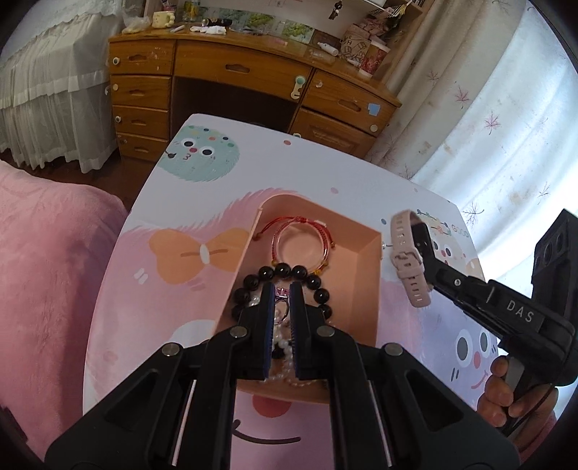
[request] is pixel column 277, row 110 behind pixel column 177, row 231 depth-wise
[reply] yes
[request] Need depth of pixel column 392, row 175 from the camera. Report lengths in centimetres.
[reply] ~41.4 cm
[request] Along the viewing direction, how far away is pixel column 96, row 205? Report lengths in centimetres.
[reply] ~33.5 cm
